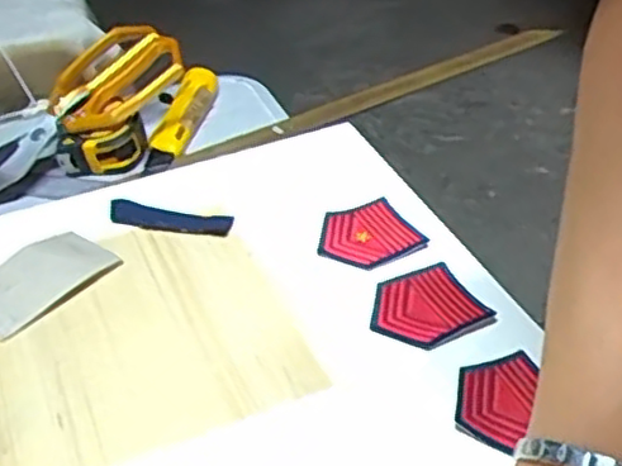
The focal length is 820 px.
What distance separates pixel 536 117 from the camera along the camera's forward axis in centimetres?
202.4

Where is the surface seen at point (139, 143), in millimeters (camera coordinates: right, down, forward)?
(-139, -72, 662)

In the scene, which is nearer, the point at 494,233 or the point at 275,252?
the point at 275,252

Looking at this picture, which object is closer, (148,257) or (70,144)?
(148,257)

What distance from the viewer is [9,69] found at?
0.860 metres

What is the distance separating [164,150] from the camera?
67.6cm

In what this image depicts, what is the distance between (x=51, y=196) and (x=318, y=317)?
247 mm

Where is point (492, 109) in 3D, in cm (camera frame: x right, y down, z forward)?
(45.0, -30.7, 203.1)

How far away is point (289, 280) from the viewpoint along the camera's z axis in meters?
0.560

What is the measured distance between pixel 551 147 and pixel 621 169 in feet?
5.443

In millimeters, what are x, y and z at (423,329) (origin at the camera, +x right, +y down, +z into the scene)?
(71, 61, 516)

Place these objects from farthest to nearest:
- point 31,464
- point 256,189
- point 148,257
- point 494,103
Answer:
point 494,103 → point 256,189 → point 148,257 → point 31,464

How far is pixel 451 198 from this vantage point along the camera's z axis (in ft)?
6.090

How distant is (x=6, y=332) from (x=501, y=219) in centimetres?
143.4

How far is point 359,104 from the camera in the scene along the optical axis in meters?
0.731

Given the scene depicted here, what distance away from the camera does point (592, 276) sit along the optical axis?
34.1 centimetres

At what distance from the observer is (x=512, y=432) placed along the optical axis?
1.472ft

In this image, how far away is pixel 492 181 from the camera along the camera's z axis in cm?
188.9

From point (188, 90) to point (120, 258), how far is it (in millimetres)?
208

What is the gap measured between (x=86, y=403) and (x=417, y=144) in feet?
5.039

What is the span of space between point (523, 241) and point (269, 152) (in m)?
1.198

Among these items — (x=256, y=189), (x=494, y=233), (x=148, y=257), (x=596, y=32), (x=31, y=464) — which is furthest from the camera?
(x=494, y=233)

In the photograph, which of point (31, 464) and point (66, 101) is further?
point (66, 101)
